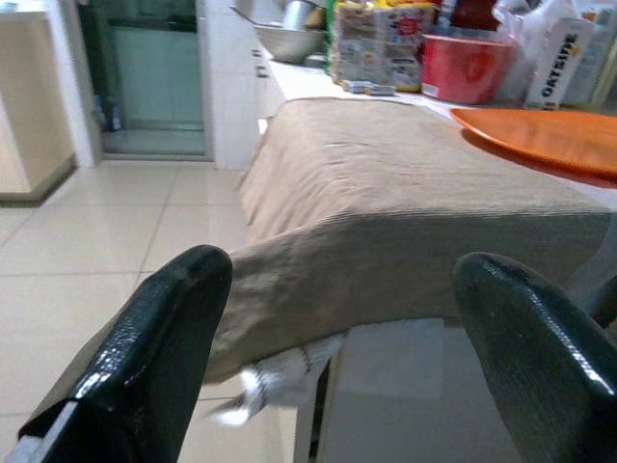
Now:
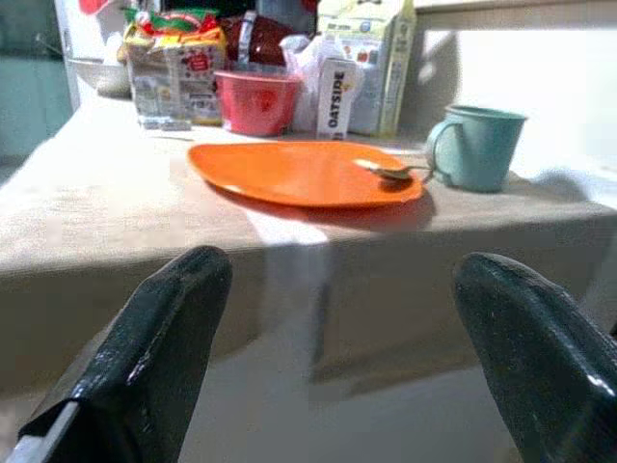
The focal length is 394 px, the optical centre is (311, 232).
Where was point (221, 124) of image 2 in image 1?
[419, 91]
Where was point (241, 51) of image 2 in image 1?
[443, 14]
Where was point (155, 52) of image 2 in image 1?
[367, 15]
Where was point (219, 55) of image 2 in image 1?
[428, 18]
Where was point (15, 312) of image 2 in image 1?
[404, 251]
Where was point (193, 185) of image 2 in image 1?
[468, 147]
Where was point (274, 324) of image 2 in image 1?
[573, 292]
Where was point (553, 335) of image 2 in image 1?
on the gripper
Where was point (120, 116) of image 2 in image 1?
[318, 80]
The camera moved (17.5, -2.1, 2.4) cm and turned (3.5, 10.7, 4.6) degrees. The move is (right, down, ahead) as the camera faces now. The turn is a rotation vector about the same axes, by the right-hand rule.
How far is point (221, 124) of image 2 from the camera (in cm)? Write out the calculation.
Same point in image 1: (419, 91)
Lens distortion: small
Corrected for the turn = (419, 91) rotated by (-3.5, -10.7, -4.6) degrees = (332, 116)
Shift in x = 332 - 221 = 111 px
Pixels from centre = 332 - 311 = 21 px
Depth = (focal length × move right - pixels from centre × move ahead) / shift = (394 × 17.5 - 21 × 2.4) / 111 = (6895 - 50.4) / 111 = 6844.6 / 111 = 61.7 cm
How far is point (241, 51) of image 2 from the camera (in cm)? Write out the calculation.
Same point in image 1: (443, 14)
Lens distortion: small
Corrected for the turn = (443, 14) rotated by (-3.5, -10.7, -4.6) degrees = (347, 46)
Shift in x = 347 - 241 = 106 px
Pixels from centre = 347 - 311 = 36 px
Depth = (focal length × move right - pixels from centre × move ahead) / shift = (394 × 17.5 - 36 × 2.4) / 106 = (6895 - 86.4) / 106 = 6808.6 / 106 = 64.2 cm
